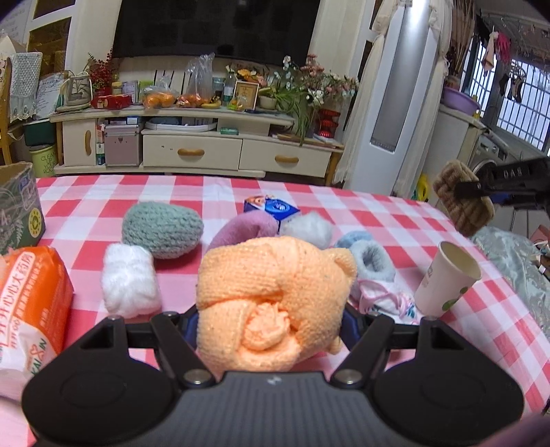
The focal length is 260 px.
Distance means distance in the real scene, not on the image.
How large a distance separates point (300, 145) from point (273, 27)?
0.754 meters

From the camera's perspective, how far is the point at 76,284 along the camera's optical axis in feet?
0.685

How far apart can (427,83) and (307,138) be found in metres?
0.810

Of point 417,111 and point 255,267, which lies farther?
point 417,111

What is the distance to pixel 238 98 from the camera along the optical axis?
3.943 ft

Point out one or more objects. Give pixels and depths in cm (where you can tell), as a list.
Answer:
- brown fuzzy scrunchie [462, 203]: 23.2 cm
- white fluffy roll [130, 281]: 18.0 cm
- cardboard box [19, 206]
- orange pack [29, 303]
- checked table [86, 206]: 31.6 cm
- paper cup [445, 279]: 24.3 cm

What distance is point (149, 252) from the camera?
232mm

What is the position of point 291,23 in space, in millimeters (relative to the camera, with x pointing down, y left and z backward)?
(-1259, -103, -1090)

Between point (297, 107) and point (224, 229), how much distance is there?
130.0 cm

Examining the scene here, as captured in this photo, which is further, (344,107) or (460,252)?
(344,107)

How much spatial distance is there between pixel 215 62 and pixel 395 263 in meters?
1.445

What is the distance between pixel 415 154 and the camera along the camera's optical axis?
129.1cm

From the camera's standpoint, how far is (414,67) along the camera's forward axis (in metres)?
1.021

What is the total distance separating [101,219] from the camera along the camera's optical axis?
0.302 metres

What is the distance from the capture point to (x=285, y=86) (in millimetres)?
1309

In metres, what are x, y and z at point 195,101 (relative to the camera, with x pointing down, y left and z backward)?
(-0.691, 0.391, -1.104)

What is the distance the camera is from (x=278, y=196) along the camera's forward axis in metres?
0.452

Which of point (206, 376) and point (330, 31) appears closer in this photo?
point (206, 376)
